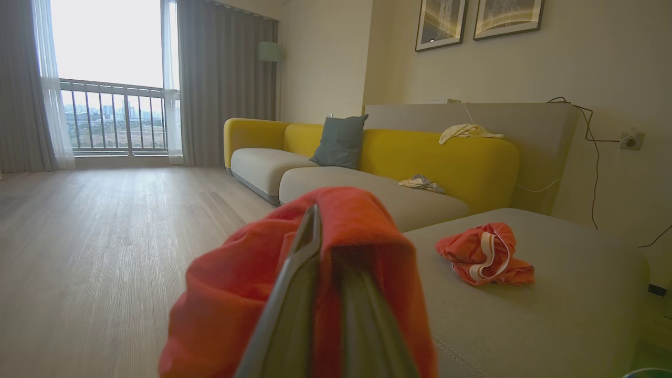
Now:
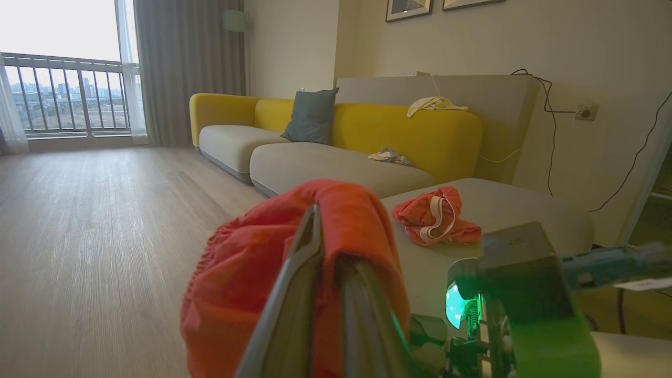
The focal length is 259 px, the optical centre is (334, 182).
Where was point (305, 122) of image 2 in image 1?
[334, 146]
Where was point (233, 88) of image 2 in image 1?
[264, 114]
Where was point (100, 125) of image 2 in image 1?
[140, 145]
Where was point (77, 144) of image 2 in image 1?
[119, 162]
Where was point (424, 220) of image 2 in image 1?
[474, 258]
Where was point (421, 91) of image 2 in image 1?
[452, 118]
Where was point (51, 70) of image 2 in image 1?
[101, 94]
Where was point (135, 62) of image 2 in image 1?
[176, 88]
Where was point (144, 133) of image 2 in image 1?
[179, 154]
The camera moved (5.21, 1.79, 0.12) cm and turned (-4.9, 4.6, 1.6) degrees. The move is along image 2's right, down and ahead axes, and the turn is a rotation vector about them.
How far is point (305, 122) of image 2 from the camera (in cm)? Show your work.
Match in image 1: (334, 146)
Lens distortion: small
Without the rotation = (334, 146) rotated by (4.9, -4.6, -1.6) degrees = (312, 123)
Shift in x = 312 - 305 = 7 px, too small to triangulate
Depth: about 199.1 cm
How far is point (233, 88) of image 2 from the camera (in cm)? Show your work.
Match in image 1: (264, 114)
Lens distortion: small
Without the rotation = (264, 114) rotated by (4.9, -4.6, -1.6) degrees = (237, 90)
Shift in x = 237 - 233 = 4 px, too small to triangulate
Depth: about 358.0 cm
